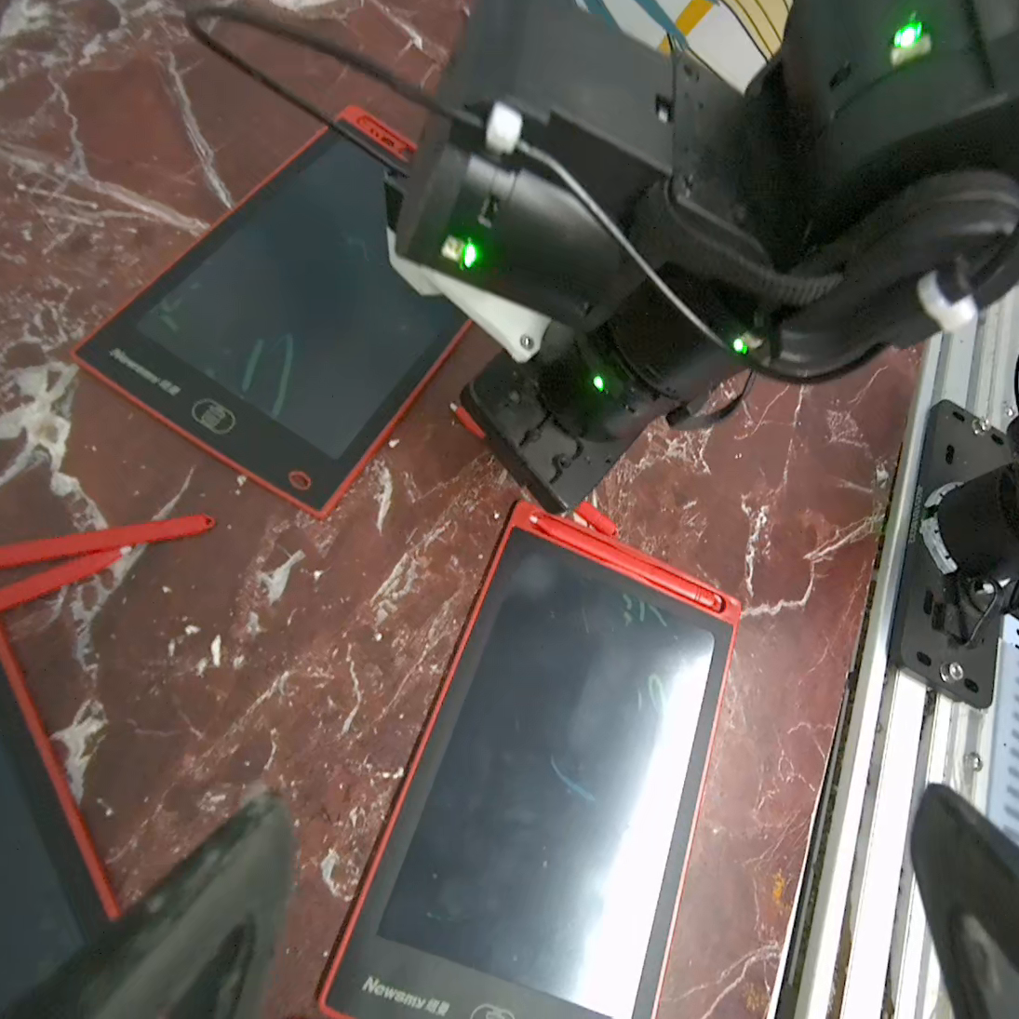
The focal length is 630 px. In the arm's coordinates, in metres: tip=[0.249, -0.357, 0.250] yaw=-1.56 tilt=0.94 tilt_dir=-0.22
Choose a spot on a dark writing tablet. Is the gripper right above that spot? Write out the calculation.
Dark writing tablet: pixel (525, 877)
Spot straight below the gripper: (454, 780)
Gap right in the image: about 0.037 m
Gap up in the image: about -0.037 m
Image right, in the arm's axes = (cos(yaw), sin(yaw)) = (cos(-1.56), sin(-1.56)) = (0.011, -1.000)
Image up, in the arm's axes = (-sin(yaw), cos(yaw)) = (1.000, 0.011)
Move = gap right * image right + gap up * image up = 0.037 * (0.011, -1.000) + (-0.037) * (1.000, 0.011) = (-0.037, -0.037) m
New position = tip + move = (0.249, -0.357) + (-0.037, -0.037) = (0.212, -0.394) m
Length of the move = sqrt((-0.037)^2 + (-0.037)^2) = 0.052 m
Lined up (within 0.02 m)? 0.052 >= 0.02, so no
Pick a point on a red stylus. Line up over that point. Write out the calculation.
Red stylus: pixel (178, 528)
Spot straight below the gripper: (454, 780)
Gap right in the image: about -0.139 m
Gap up in the image: about 0.103 m
Image right, in the arm's axes = (cos(yaw), sin(yaw)) = (cos(-1.56), sin(-1.56)) = (0.011, -1.000)
Image up, in the arm's axes = (-sin(yaw), cos(yaw)) = (1.000, 0.011)
Move = gap right * image right + gap up * image up = -0.139 * (0.011, -1.000) + 0.103 * (1.000, 0.011) = (0.101, 0.140) m
New position = tip + move = (0.249, -0.357) + (0.101, 0.140) = (0.350, -0.217) m
Length of the move = sqrt(0.101^2 + 0.140^2) = 0.173 m
Already lined up (within 0.02 m)? 0.173 >= 0.02, so no
